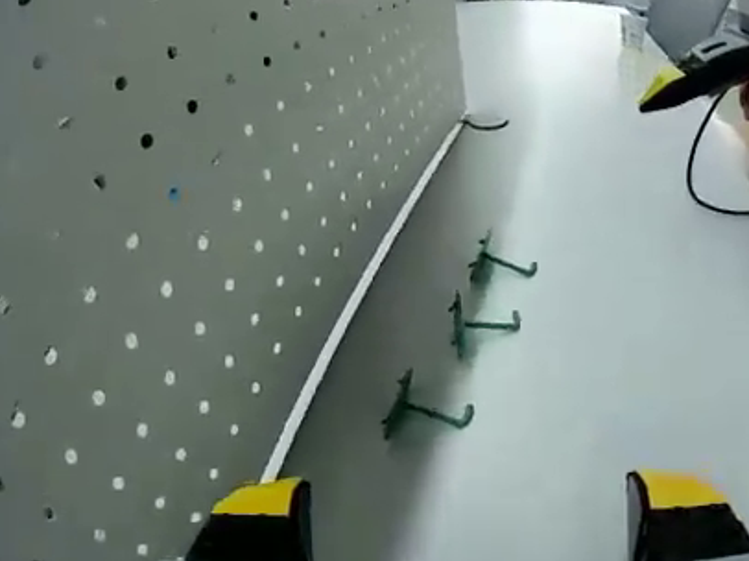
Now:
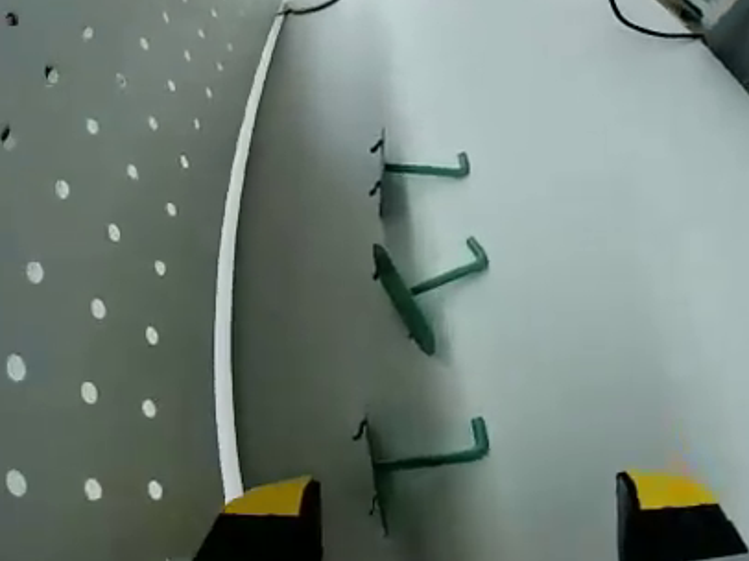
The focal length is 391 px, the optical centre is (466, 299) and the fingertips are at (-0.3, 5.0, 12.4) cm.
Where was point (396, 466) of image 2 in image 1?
[410, 407]
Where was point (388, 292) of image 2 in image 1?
[454, 320]
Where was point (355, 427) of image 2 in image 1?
[402, 374]
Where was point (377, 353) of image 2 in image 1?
[432, 345]
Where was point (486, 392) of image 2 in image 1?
[483, 393]
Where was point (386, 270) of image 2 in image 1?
[456, 307]
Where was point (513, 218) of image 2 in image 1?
[552, 310]
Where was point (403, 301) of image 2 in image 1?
[458, 327]
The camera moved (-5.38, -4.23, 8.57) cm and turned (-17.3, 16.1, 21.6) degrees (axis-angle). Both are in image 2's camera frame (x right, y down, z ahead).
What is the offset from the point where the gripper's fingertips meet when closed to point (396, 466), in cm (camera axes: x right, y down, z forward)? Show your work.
Match in image 1: (410, 407)
Lens distortion: small
With the camera's turn undone = (410, 407) rotated by (17.3, -16.1, -21.6) degrees = (321, 326)
Parallax in y = 326 - 466 = -140 px
Pixels from centre = 326 - 299 = 27 px
Depth = (focal length * move down - pixels from centre * move ahead) / parallax = (391 * (-4.23) - 27 * 8.57) / (-140) = (-1653.93 - 231.39) / (-140) = -1885.32 / (-140) = 13.5 cm
Right of the camera ~ -2.6 cm
Down from the camera ~ 6.2 cm
Offset = (right, down, depth) - fingertips = (-2.6, 6.2, 13.5) - (-0.3, 5.0, 12.4) = (-2.3, 1.2, 1.1) cm
Would the fingertips close on that exact spot? maybe
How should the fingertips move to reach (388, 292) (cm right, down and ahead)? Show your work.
Match in image 1: (454, 320)
Lens distortion: small
With the camera's turn undone = (454, 320) rotated by (17.3, -16.1, -21.6) degrees = (326, 225)
Parallax in y = 225 - 292 = -67 px
Pixels from centre = 225 - 299 = -74 px
Depth = (focal length * move down - pixels from centre * move ahead) / parallax = (391 * (-4.23) - (-74) * 8.57) / (-67) = (-1653.93 - (-634.18)) / (-67) = -1019.75 / (-67) = 15.2 cm
Right of the camera = (x - centre x) * depth / focal length = (388 - 466) * 15.2 / 391 = -3.0 cm
Down from the camera = (y - centre y) * depth / focal length = (292 - 299) * 15.2 / 391 = -0.3 cm
Offset = (right, down, depth) - fingertips = (-3.0, -0.3, 15.2) - (-0.3, 5.0, 12.4) = (-2.7, -5.3, 2.8) cm
Would the fingertips close on that exact spot? no
